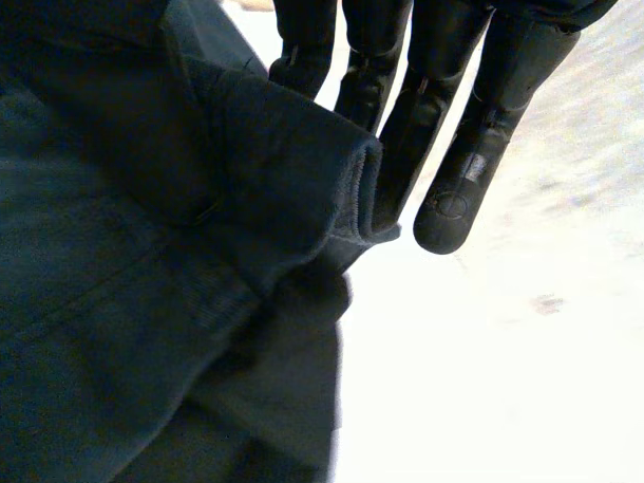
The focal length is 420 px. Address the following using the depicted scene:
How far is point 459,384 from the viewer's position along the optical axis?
1.153 feet

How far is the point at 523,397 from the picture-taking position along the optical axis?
427mm

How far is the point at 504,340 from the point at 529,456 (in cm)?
14.8

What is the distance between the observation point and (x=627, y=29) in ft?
1.469

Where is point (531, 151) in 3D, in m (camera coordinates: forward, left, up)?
(0.504, -0.253, 0.108)

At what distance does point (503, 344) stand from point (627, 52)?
1.123ft

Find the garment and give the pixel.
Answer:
[139, 309]

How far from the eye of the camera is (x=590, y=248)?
463 millimetres

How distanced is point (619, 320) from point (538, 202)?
6.01 inches

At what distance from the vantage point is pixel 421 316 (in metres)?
0.377

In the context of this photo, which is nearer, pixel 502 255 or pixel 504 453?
pixel 504 453

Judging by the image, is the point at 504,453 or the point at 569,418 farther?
the point at 569,418

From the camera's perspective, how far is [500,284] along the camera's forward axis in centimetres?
52.1

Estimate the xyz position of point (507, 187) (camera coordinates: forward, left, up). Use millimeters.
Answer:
(520, -230, 67)

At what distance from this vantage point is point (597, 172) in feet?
1.512

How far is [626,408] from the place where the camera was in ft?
1.443

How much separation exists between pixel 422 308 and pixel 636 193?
26.6 cm
